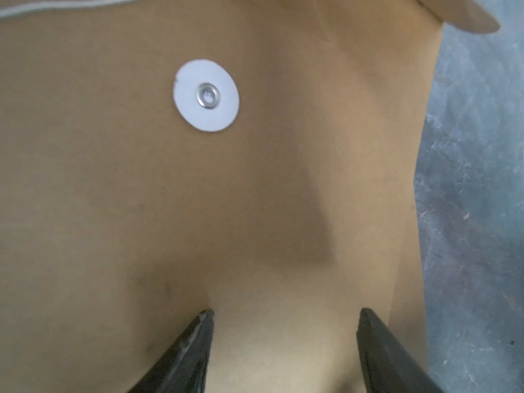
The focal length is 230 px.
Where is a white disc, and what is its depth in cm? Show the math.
Pixel: (205, 90)
Edges: (180, 112), (231, 78)
Apparent size = √((231 - 180)² + (112 - 78)²) = 61 px
Physical size ≈ 2.4 cm
Distance = focal length × physical size / apparent size = 230 × 2.4 / 61 = 9.0 cm
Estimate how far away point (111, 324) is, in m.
0.08
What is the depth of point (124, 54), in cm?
7.6
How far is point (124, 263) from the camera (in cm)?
7.9
